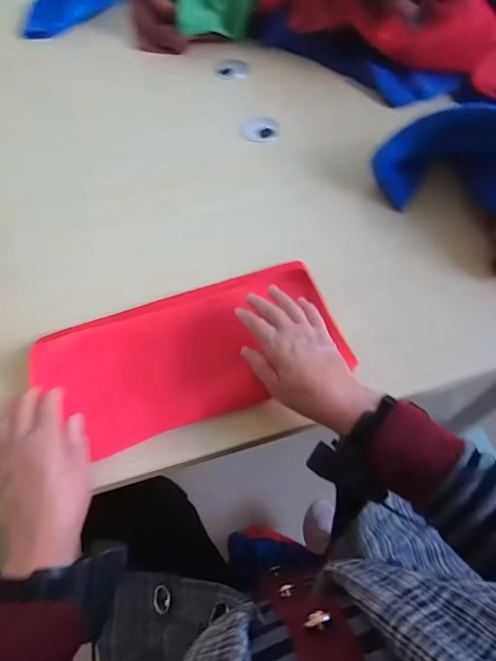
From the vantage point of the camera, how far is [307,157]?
27.91 inches

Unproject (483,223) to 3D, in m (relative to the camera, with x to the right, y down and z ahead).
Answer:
(0.315, -0.143, 0.551)

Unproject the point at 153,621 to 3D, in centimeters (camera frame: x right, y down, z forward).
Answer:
(-9.8, 30.1, 42.6)

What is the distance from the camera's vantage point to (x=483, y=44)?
2.506 feet

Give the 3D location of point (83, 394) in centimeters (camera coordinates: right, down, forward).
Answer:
(-17.0, 6.6, 42.5)

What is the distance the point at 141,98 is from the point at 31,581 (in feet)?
2.662

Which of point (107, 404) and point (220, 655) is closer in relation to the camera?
point (220, 655)

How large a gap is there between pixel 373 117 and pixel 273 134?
0.172m

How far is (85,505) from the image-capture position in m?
0.358

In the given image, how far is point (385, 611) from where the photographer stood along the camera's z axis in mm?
203

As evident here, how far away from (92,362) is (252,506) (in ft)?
2.948

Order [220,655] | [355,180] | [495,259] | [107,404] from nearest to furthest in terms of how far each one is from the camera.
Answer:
[220,655] → [107,404] → [495,259] → [355,180]

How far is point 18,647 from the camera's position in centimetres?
31.2

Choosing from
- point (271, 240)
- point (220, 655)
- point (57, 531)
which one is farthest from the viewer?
point (271, 240)

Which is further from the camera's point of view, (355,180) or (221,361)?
(355,180)

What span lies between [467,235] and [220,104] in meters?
0.515

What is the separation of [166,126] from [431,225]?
52.4cm

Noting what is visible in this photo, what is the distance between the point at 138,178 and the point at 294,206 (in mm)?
302

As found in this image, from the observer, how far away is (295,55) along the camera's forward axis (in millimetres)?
889

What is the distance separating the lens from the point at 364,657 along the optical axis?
200 millimetres

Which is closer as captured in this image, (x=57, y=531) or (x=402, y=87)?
(x=57, y=531)

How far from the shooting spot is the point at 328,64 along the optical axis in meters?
0.871

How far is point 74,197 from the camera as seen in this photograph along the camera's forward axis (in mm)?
752
